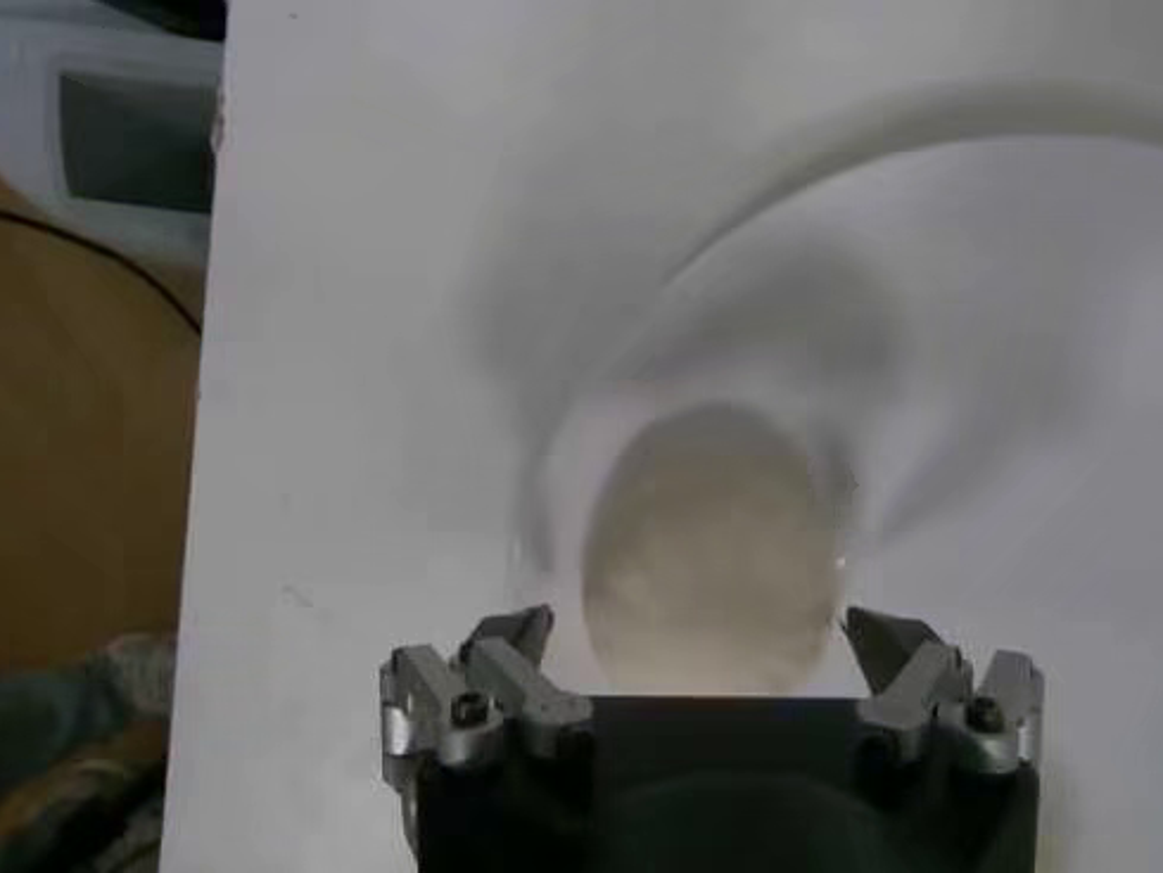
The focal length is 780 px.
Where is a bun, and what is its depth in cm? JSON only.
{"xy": [703, 558], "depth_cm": 25.0}
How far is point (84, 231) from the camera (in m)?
0.807
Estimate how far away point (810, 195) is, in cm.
22.8
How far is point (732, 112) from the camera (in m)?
0.251
